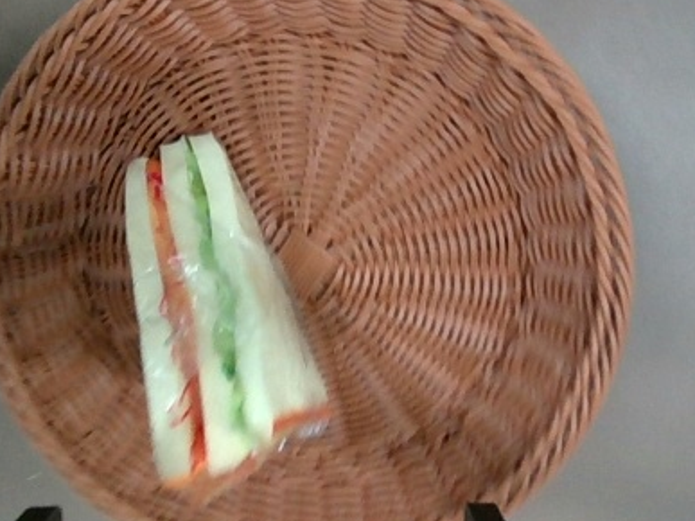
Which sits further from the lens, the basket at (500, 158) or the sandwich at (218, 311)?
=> The basket
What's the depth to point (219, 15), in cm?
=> 30.2 centimetres
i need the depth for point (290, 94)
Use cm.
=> 32.3 centimetres
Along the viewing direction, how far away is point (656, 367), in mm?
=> 361 millimetres
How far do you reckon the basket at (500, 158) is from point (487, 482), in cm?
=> 15.2 centimetres
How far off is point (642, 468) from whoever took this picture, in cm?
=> 37.5 centimetres
